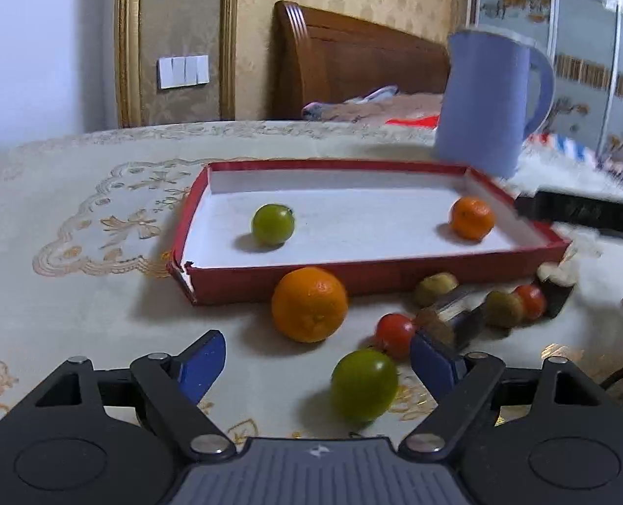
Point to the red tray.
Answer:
[371,273]

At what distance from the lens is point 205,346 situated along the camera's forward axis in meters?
0.121

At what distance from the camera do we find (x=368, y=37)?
60.88 inches

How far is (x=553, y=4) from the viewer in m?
2.337

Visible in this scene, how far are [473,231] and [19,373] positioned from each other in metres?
0.375

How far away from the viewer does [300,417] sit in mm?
168

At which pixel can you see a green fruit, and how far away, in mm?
[364, 384], 153 mm

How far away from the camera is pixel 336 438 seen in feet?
0.519

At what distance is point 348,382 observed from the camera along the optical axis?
0.155m

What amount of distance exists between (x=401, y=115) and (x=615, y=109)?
279.6 centimetres

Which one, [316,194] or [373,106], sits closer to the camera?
[316,194]

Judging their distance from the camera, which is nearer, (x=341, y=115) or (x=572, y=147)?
(x=341, y=115)

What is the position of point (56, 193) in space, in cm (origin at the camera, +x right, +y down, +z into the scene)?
(-32.9, -7.5, 38.6)

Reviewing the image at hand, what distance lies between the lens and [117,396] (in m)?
0.087

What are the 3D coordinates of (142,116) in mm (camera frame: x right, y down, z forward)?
(-473, -378, 903)

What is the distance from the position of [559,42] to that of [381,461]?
12.966 feet

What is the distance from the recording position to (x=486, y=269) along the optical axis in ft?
0.863

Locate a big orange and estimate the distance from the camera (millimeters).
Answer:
[310, 304], 198 millimeters

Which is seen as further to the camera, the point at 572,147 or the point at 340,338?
the point at 572,147

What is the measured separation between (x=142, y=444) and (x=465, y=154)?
572mm

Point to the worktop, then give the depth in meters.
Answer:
(28, 226), 0.313 meters
